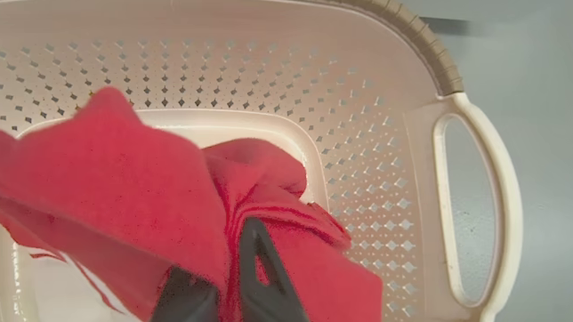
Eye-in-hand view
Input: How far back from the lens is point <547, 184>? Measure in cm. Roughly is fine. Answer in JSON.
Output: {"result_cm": 44}
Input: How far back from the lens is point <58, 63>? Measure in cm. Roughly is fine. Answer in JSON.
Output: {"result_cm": 22}
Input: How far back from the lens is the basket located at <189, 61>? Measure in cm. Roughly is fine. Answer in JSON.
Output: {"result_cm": 24}
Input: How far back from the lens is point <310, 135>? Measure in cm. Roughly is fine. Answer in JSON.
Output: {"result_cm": 27}
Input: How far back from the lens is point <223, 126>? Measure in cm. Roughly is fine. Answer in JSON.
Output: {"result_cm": 30}
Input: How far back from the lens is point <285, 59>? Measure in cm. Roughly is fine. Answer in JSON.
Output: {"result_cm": 24}
